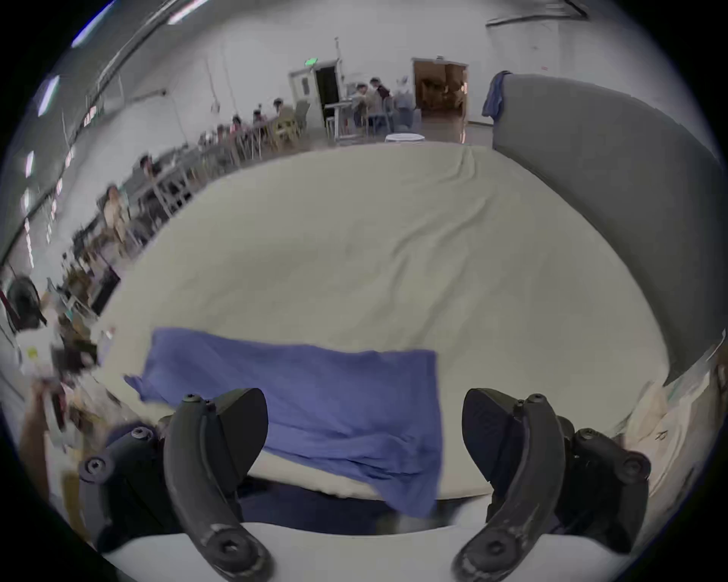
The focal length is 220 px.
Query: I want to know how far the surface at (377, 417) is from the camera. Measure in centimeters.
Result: Looks like 24.5 centimeters.
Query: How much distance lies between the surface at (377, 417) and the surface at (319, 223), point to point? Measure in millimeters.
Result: 473 millimeters or so.
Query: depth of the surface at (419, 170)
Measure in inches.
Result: 29.1 inches or so.
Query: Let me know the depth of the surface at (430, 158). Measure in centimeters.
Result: The depth is 84.6 centimeters.
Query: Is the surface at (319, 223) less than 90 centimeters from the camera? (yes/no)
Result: Yes.
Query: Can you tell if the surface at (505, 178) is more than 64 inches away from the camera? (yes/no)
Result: No.
